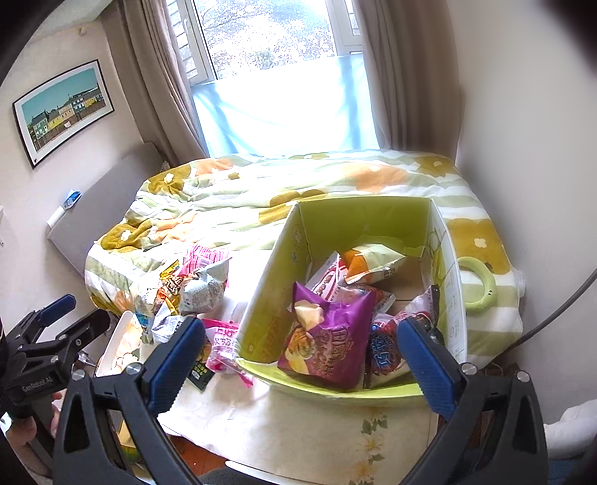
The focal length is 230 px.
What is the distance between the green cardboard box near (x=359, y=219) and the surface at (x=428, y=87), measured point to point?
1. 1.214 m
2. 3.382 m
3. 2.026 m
1
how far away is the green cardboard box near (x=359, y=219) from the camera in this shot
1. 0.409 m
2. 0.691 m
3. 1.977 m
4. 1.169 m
1
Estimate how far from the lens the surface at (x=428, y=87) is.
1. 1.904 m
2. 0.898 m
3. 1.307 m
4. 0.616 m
2
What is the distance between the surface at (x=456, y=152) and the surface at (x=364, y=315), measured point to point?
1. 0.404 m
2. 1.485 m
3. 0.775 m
2
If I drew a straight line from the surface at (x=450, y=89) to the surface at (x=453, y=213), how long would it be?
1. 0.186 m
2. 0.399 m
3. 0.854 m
3
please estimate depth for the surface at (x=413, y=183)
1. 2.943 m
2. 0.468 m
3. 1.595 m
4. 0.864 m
4
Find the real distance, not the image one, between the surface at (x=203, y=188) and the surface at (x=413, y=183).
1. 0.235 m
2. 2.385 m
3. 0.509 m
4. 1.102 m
4
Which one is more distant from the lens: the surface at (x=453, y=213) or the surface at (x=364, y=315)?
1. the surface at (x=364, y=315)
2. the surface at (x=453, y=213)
2
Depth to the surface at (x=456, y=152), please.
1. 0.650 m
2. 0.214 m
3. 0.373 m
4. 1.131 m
4
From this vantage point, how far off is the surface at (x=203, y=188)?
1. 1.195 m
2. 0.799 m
1
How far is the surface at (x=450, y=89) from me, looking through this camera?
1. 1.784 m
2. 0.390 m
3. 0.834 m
3
